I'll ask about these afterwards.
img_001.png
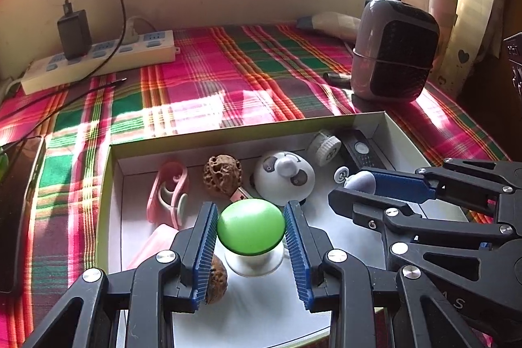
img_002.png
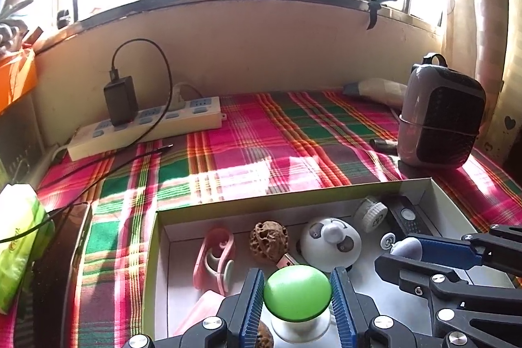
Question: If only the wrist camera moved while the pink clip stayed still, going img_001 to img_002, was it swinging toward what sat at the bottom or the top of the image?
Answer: the top

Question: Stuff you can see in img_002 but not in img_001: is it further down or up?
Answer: up

